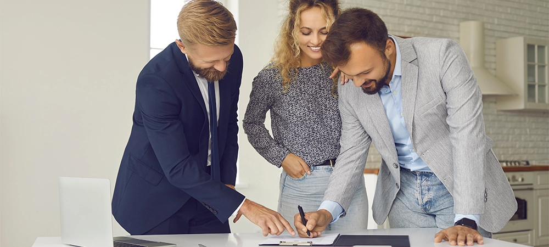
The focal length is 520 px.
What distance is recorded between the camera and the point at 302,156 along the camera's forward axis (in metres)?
2.27

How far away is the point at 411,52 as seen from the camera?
1.89 metres

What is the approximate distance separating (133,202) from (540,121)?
19.6ft

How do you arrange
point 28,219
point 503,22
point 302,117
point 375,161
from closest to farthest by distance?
point 302,117
point 28,219
point 375,161
point 503,22

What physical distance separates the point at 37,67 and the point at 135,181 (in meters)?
2.24

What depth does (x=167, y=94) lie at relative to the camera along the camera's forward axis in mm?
1841

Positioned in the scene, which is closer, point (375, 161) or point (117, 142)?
point (117, 142)

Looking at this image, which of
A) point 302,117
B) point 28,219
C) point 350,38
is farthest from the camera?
point 28,219

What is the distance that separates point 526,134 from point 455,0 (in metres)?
1.94

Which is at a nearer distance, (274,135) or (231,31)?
(231,31)

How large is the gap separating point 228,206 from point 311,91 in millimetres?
722

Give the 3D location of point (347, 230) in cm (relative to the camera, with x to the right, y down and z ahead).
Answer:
(30, 43, 210)

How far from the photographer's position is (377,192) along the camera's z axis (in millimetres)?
2123

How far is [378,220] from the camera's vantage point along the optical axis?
2.12 m

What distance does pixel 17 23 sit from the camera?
144 inches

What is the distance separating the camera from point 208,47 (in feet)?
5.93

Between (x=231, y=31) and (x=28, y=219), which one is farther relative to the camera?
(x=28, y=219)

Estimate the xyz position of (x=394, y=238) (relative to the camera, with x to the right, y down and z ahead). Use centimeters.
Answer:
(39, 37, 168)

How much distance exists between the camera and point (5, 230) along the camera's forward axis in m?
3.64

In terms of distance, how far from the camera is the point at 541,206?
5434mm

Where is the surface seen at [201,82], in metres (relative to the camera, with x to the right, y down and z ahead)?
(-0.29, -0.16, 2.02)

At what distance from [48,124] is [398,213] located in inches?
109

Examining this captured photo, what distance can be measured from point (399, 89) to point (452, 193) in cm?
42
